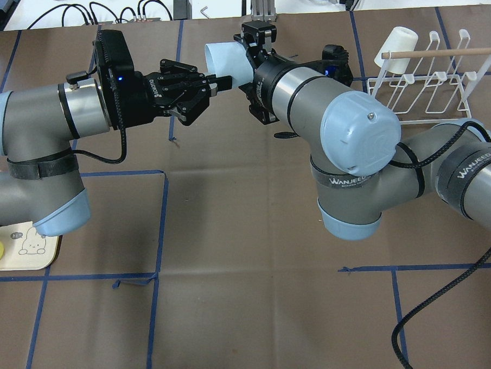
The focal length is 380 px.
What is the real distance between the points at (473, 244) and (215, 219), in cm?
54.2
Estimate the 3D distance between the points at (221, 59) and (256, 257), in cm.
42.2
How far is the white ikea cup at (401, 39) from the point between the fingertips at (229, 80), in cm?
44.8
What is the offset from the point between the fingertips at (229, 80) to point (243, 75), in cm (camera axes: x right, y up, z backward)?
2.1, 0.9, -0.7
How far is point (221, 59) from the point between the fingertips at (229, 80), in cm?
3.4
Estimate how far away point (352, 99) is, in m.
0.37
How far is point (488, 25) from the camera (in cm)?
102.7
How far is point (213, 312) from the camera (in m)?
0.76
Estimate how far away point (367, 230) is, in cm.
46.9
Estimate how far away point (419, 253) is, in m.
0.79
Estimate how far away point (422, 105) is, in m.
0.92
